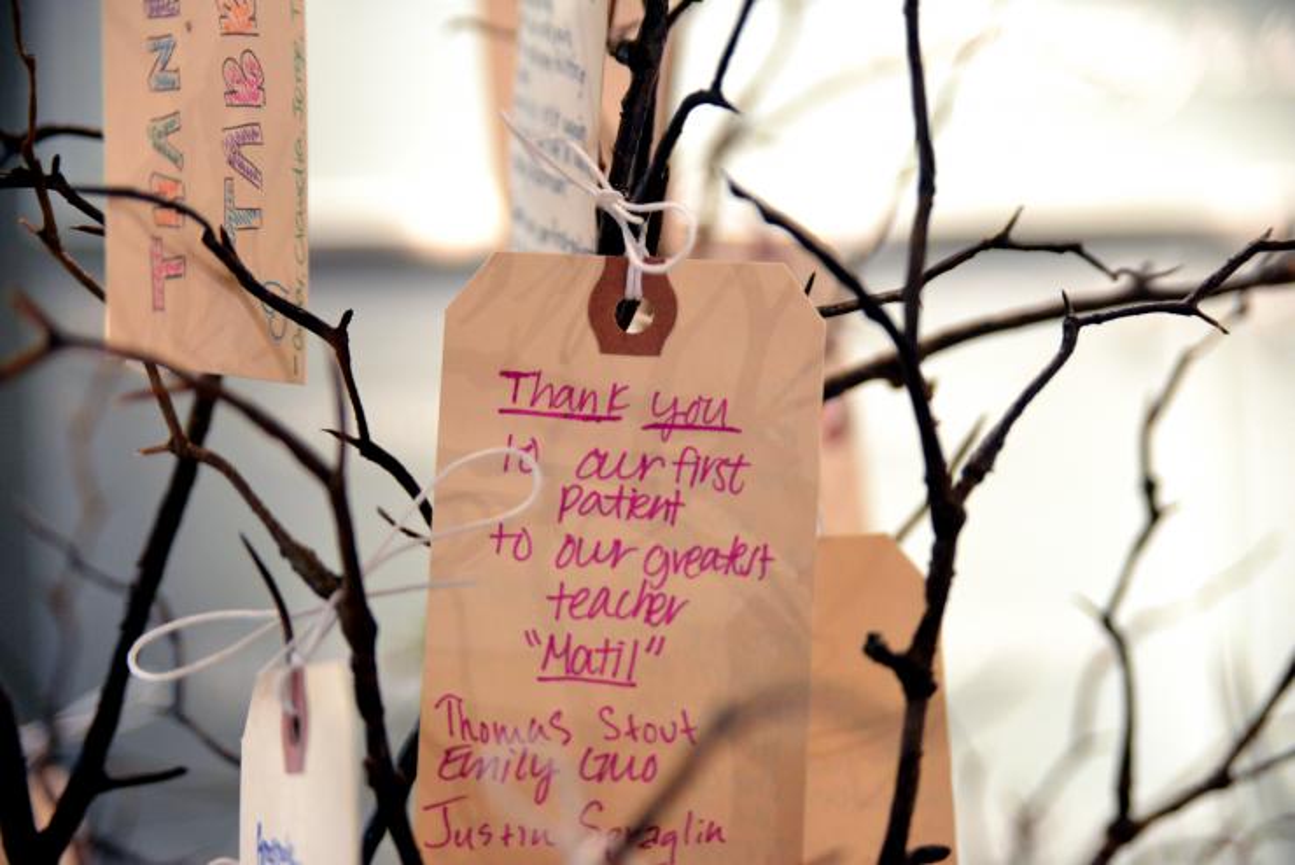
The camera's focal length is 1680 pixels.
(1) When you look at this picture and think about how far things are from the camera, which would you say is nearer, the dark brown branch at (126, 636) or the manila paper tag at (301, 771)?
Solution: The manila paper tag.
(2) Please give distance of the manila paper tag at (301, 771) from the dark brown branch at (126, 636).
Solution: About 7.3 cm.
